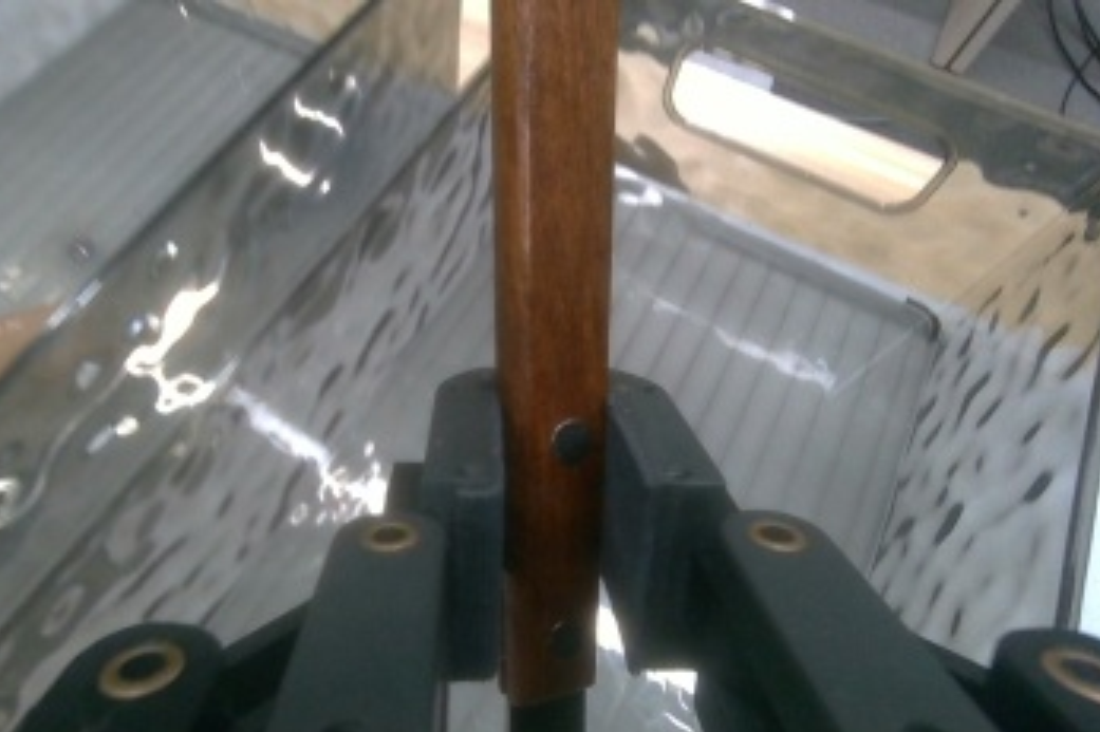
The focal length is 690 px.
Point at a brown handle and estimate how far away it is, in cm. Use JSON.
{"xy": [550, 286], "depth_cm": 7.7}
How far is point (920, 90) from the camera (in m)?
0.185
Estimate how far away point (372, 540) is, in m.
0.066
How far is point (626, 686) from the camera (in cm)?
17.7
